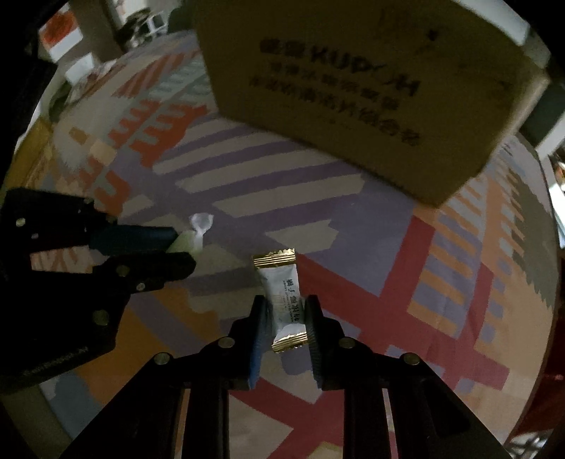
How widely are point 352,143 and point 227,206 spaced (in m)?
0.107

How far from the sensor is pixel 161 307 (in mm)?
143

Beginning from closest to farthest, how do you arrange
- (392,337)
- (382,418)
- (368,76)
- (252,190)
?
(382,418)
(368,76)
(392,337)
(252,190)

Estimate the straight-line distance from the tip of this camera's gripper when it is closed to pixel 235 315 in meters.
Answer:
0.039

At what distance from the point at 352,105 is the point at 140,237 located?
0.503 feet

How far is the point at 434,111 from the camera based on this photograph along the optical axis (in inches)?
3.22

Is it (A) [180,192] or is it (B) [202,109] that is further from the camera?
(B) [202,109]

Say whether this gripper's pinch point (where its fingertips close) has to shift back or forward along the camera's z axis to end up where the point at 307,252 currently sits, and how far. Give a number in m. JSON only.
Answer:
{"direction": "forward", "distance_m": 0.021}

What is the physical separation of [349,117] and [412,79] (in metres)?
0.056

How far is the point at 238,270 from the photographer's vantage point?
5.86 inches

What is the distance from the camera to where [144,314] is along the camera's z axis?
14.1 centimetres

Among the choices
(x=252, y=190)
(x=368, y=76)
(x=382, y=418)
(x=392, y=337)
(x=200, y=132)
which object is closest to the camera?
(x=382, y=418)

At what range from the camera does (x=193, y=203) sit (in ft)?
0.552

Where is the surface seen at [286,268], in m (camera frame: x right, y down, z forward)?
(0.000, 0.014, 0.122)

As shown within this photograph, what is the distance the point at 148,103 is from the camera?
0.767 feet

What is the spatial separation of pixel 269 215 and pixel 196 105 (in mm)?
188

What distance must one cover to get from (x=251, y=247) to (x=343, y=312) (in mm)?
78

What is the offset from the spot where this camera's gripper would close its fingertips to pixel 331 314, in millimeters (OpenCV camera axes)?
(29, 11, 8)

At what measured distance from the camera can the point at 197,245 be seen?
0.127 metres

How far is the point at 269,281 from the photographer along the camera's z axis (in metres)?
0.118

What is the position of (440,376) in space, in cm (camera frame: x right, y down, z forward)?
(12.1, 10.4, 11.3)

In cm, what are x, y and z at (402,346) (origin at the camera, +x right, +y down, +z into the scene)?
(8.2, 7.3, 12.5)

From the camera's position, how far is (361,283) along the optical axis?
0.142 metres

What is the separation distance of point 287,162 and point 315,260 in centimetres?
8.5

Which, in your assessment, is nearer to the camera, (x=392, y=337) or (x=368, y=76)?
(x=368, y=76)

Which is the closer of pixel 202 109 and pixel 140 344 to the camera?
pixel 140 344

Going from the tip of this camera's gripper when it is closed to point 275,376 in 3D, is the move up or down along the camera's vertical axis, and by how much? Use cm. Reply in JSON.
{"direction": "down", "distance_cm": 5.2}
